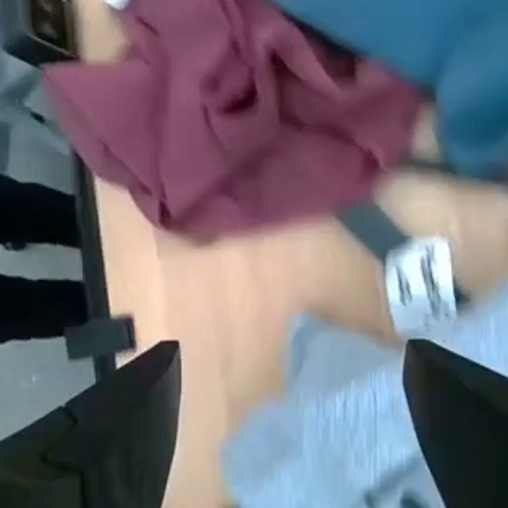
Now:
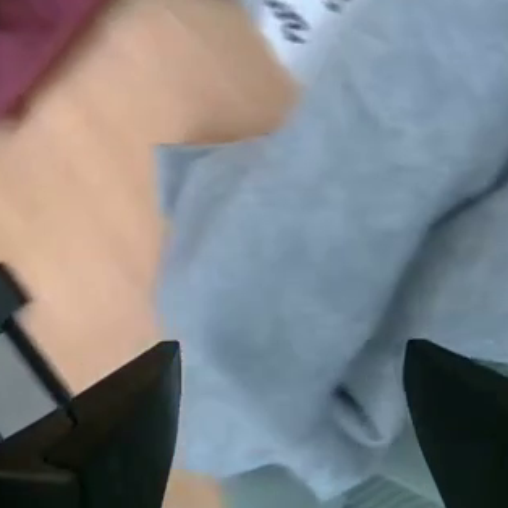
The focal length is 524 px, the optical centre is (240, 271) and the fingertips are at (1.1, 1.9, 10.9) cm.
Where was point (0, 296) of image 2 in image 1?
[112, 335]
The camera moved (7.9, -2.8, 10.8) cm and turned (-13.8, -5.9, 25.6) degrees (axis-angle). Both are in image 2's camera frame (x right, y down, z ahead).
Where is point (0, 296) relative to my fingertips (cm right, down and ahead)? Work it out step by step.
Same point in image 1: (112, 335)
Lens distortion: small
Without the rotation = (112, 335) rotated by (13.8, 5.9, -25.6) degrees = (179, 248)
Disparity in x = 179 - 0 = 179 px
Pixels from centre = 179 - 240 = -61 px
Depth = (focal length * move right - pixels from centre * move ahead) / disparity = (524 * 7.9 - (-61) * 10.8) / 179 = (4139.6 - (-658.8)) / 179 = 4798.4 / 179 = 26.8 cm
Right of the camera = (x - centre x) * depth / focal length = (0 - 240) * 26.8 / 524 = -12.3 cm
Down from the camera = (y - centre y) * depth / focal length = (296 - 271) * 26.8 / 524 = 1.3 cm
Offset = (right, down, depth) - fingertips = (-12.3, 1.3, 26.8) - (1.1, 1.9, 10.9) = (-13.4, -0.6, 15.9) cm
Between the fingers? no
